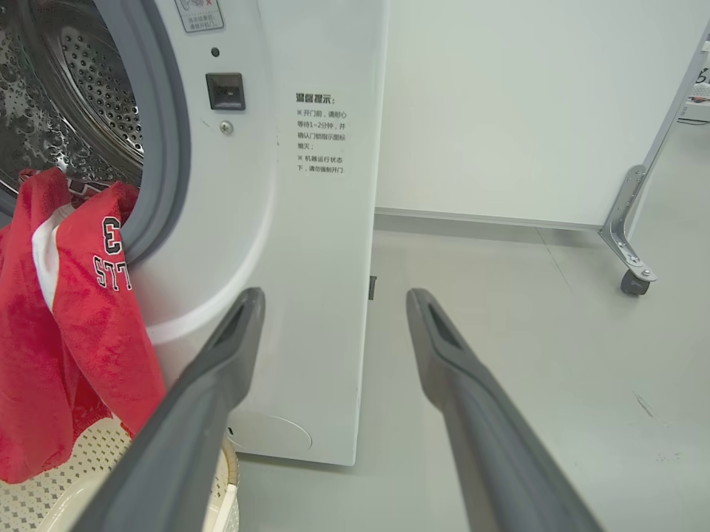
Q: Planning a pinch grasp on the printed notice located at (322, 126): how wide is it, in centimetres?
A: approx. 3 cm
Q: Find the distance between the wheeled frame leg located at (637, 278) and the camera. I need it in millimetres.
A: approx. 724 mm
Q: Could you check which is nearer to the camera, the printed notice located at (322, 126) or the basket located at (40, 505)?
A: the printed notice
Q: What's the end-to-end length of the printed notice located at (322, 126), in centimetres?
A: approx. 4 cm
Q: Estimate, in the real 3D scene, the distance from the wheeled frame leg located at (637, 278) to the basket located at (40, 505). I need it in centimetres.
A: approx. 105 cm
